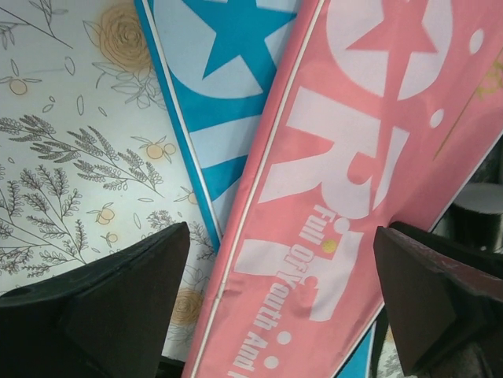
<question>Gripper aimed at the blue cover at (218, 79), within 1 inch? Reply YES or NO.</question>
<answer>NO.</answer>
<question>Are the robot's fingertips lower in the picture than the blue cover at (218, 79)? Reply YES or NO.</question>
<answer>YES.</answer>
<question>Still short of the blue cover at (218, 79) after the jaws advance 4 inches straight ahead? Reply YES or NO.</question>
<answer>YES.</answer>
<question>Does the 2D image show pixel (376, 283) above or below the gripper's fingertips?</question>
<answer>Below.</answer>
